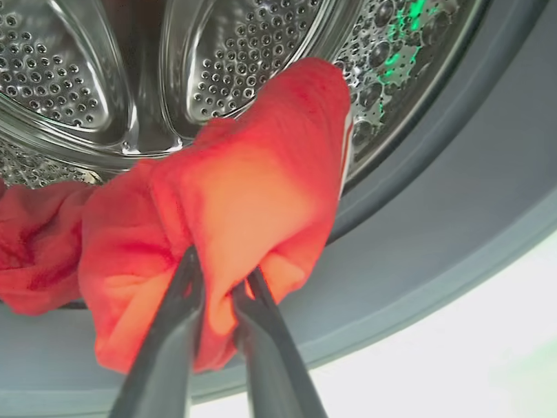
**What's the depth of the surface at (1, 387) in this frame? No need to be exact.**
Approximately 11 cm.

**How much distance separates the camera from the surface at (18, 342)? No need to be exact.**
Approximately 12 cm.

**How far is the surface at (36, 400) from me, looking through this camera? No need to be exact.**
It's about 11 cm away.

